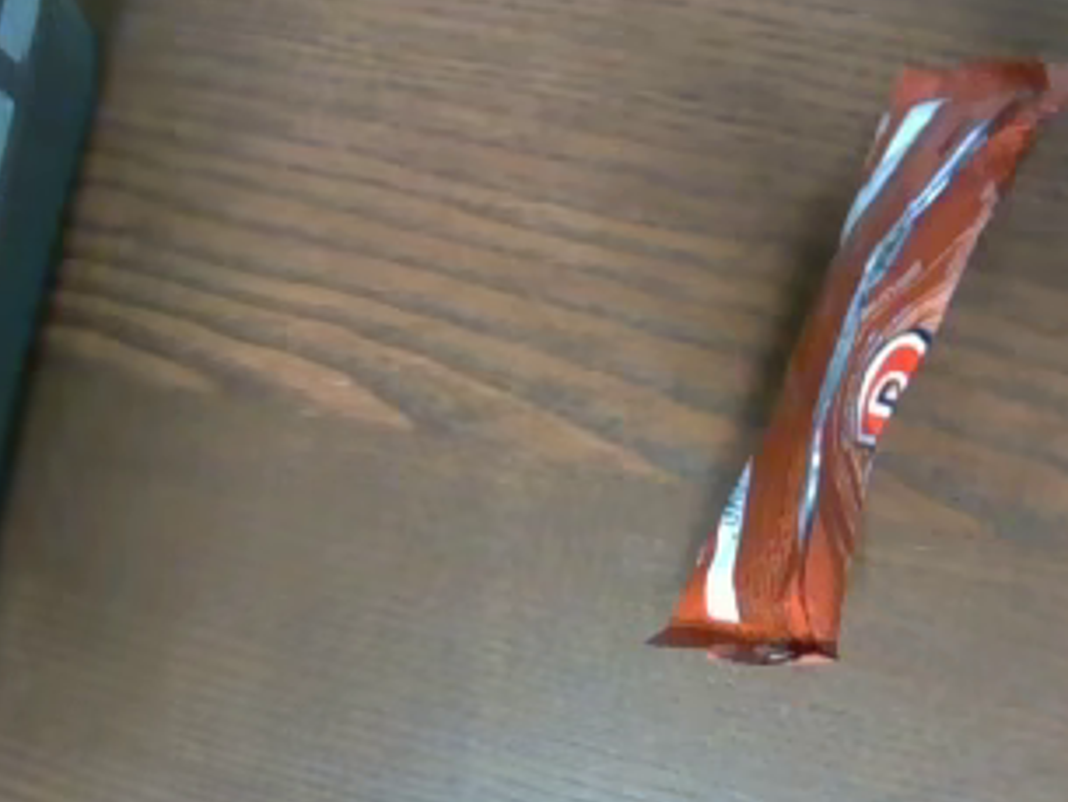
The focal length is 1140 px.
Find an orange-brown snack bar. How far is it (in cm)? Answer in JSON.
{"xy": [758, 604], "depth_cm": 26.8}
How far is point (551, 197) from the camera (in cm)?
33.0
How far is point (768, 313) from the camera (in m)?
0.32
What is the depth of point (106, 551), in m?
0.34
